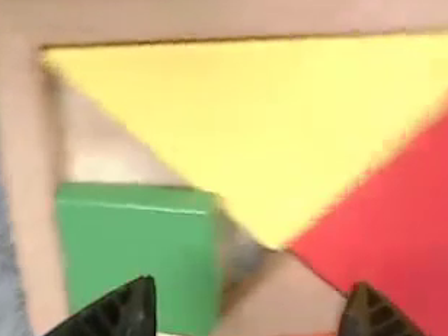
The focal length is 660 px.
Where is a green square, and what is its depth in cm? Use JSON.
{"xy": [136, 249], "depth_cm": 15.6}
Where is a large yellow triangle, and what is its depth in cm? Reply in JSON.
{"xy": [269, 117], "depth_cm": 14.4}
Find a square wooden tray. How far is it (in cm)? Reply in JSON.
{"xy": [9, 140], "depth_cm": 14.4}
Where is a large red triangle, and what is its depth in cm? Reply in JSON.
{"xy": [444, 227], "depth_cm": 15.9}
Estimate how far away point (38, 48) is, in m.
0.137
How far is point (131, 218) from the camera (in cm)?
15.2
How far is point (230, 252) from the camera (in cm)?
16.6
